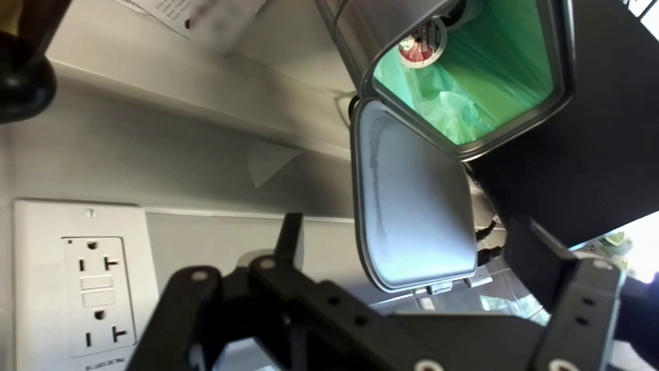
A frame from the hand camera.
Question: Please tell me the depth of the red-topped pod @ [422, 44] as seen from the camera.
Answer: 35.4 cm

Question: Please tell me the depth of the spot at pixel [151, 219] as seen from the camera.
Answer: 26.5 cm

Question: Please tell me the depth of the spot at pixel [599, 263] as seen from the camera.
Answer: 11.6 cm

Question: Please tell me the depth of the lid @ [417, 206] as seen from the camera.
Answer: 25.5 cm

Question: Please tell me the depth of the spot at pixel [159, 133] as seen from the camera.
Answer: 30.4 cm

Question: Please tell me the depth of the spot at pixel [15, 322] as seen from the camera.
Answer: 18.2 cm

